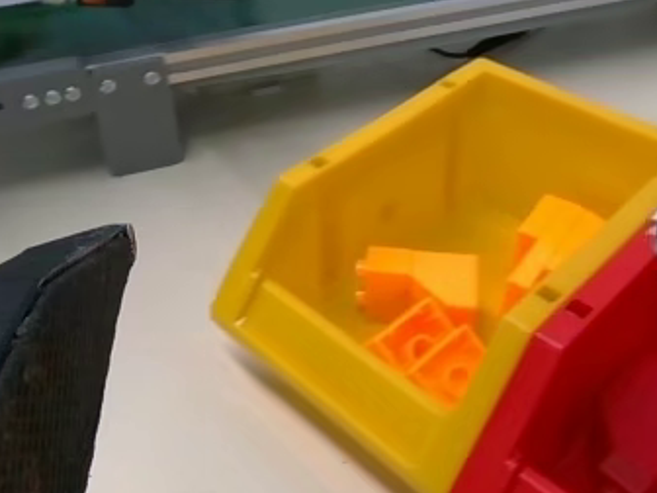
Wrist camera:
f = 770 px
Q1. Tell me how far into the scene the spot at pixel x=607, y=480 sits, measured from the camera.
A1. 25.4 cm

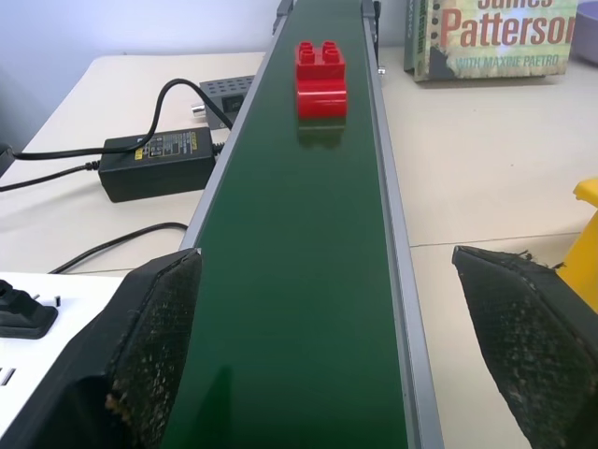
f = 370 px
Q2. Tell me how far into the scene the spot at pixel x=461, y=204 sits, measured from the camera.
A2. 29.1 cm

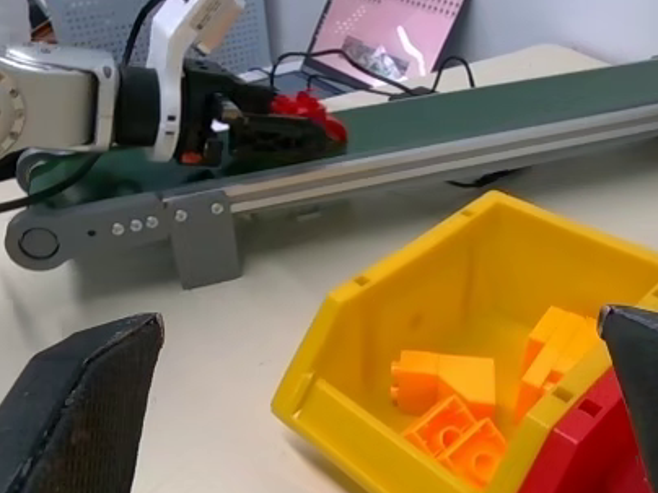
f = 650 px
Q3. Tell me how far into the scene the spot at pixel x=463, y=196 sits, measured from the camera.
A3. 53.4 cm

